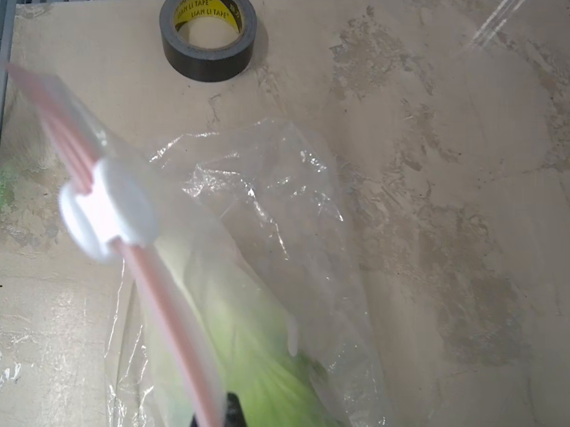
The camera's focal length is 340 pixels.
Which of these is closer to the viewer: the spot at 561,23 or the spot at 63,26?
The spot at 63,26
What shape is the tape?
A round ring
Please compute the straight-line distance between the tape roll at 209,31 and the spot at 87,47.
143 millimetres
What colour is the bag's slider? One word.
White
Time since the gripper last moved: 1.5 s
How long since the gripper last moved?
1.5 s
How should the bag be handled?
Gently, without crushing the contents
